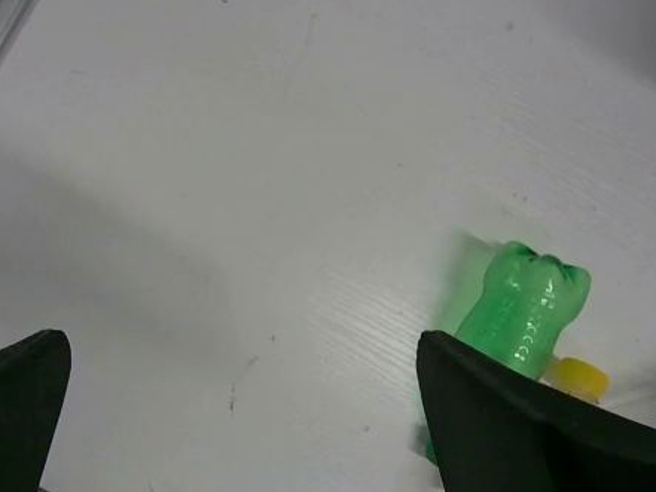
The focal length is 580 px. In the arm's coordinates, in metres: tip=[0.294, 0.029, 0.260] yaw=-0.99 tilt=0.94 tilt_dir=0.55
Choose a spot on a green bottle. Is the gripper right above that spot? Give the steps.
Green bottle: pixel (521, 308)
Going straight down, the gripper lands at: (241, 323)
Offset right in the picture ~ 0.176 m
Offset up in the picture ~ 0.009 m
Picture right, in the arm's axes = (cos(yaw), sin(yaw)) = (cos(-0.99), sin(-0.99)) = (0.549, -0.836)
Picture up, in the arm's axes = (-sin(yaw), cos(yaw)) = (0.836, 0.549)
Move = offset right * picture right + offset up * picture up = 0.176 * (0.549, -0.836) + 0.009 * (0.836, 0.549) = (0.104, -0.142) m
Goal = tip + move = (0.294, 0.029) + (0.104, -0.142) = (0.398, -0.113) m
Distance to move = sqrt(0.104**2 + (-0.142)**2) = 0.176 m
Lined up (within 0.02 m)? 0.176 >= 0.02, so no
